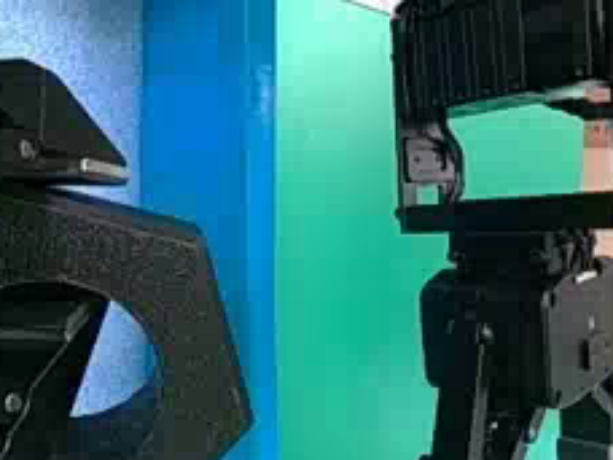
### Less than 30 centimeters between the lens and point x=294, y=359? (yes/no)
no

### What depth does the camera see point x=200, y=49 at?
30 centimeters

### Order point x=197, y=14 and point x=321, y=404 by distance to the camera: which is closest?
point x=197, y=14

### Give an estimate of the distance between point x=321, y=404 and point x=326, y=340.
5 centimeters

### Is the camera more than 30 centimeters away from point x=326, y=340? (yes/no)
yes

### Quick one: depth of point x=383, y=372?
52 centimeters

